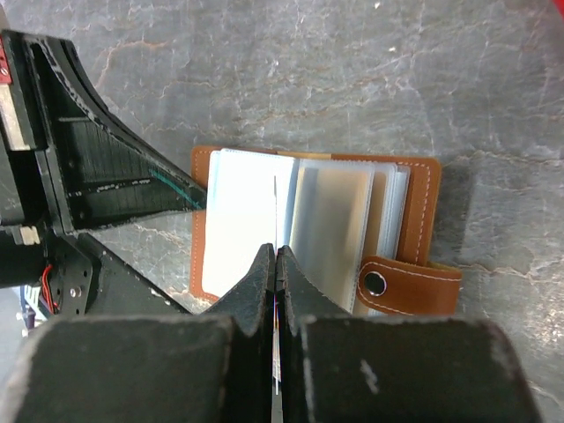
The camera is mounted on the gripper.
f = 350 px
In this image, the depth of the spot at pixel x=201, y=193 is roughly 22.1 cm.
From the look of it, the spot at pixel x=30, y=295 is 39.8 cm from the camera.
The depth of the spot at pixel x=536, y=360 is 14.0 cm.
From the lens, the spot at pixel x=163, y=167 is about 20.6 cm away.
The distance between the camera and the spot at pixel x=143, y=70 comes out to 28.4 cm.
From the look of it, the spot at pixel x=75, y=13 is 34.6 cm from the camera.
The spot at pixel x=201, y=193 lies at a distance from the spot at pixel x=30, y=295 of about 31.8 cm.
